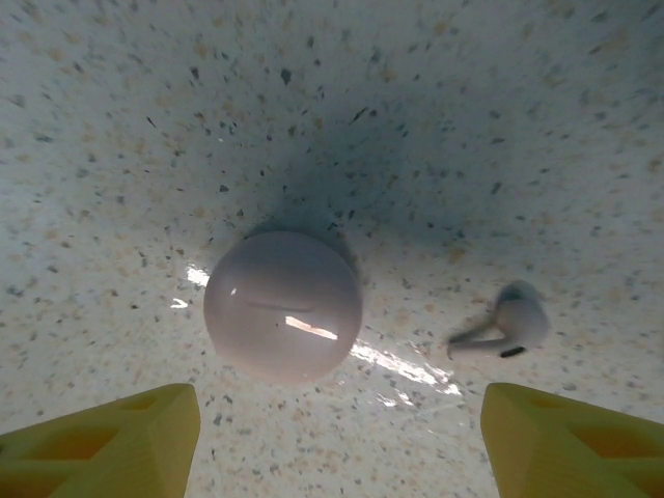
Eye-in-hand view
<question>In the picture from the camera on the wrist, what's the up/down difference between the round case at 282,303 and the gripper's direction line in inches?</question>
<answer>Up by 0.2 inches.</answer>
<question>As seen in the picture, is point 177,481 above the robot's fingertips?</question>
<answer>No.</answer>
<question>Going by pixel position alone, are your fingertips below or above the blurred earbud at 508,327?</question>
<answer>Below.</answer>
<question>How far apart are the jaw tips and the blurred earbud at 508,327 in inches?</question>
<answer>2.7 inches.</answer>
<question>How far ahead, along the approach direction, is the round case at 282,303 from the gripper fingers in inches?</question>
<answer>1.3 inches.</answer>
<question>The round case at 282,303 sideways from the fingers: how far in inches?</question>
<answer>Left by 0.6 inches.</answer>
